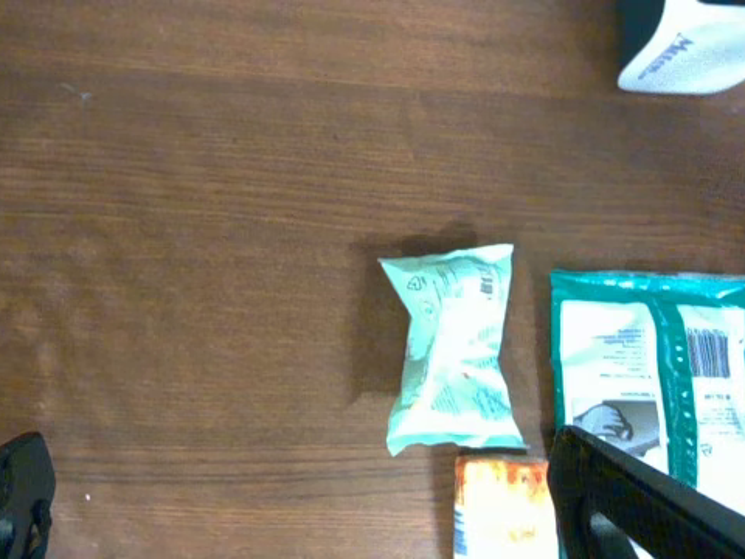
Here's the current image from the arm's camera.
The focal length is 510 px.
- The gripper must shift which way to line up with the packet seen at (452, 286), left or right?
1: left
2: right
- 2
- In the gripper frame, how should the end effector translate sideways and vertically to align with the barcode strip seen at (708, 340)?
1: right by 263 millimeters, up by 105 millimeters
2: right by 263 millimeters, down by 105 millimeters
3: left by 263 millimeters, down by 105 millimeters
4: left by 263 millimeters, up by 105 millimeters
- 2
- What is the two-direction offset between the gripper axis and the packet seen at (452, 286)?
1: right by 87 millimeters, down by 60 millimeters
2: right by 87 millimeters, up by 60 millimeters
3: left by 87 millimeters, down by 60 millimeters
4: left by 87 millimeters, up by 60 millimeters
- 1
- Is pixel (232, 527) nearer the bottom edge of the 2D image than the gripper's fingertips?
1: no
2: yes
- 2
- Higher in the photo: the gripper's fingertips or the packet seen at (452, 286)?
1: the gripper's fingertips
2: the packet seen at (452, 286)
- 2
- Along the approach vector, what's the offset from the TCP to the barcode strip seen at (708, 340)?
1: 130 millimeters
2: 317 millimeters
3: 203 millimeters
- 3
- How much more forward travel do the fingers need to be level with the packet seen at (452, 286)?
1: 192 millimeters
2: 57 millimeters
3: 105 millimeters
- 1
